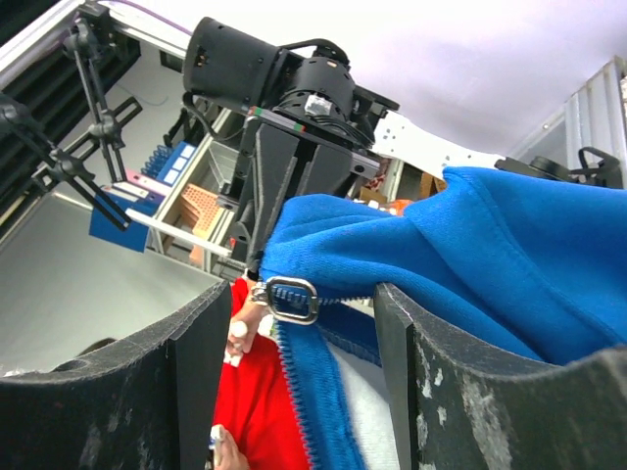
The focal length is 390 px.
Input: Which direction, left or right, aligns the end effector with the metal zipper slider near <265, 291>? Answer in JSON.
Output: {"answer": "left"}
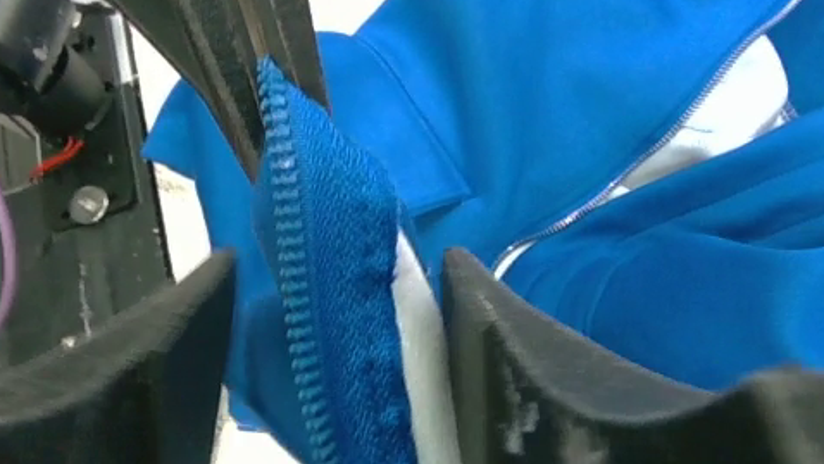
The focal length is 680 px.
Input: Which direction, left or right, aligns the end effector with the zipper teeth near <585, 209>? Answer in JSON.
Output: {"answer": "right"}
